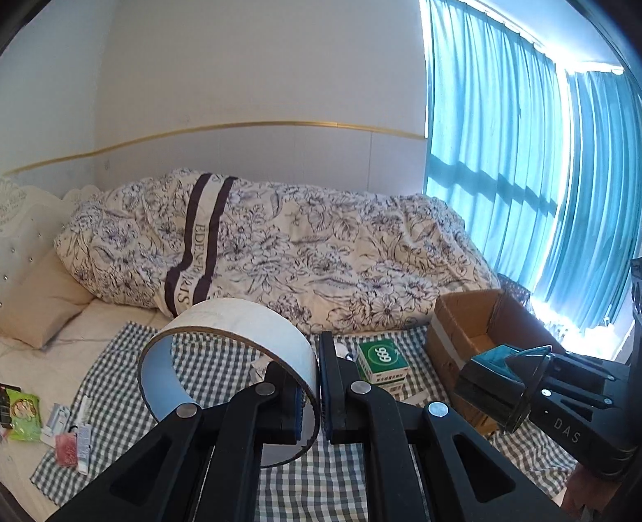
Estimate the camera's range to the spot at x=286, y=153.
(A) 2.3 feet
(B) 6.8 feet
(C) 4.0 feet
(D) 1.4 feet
C

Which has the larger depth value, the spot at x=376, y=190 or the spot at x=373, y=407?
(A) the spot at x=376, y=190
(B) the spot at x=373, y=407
A

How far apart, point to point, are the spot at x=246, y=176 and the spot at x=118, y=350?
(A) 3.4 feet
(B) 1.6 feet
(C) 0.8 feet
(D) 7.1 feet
A

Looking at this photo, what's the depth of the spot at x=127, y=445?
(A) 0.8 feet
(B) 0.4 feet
A

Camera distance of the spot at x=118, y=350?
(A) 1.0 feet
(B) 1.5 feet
B

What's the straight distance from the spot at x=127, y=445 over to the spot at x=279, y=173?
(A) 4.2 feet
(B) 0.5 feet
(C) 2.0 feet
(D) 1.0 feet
A

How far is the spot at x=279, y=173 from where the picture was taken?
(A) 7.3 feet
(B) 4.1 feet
B

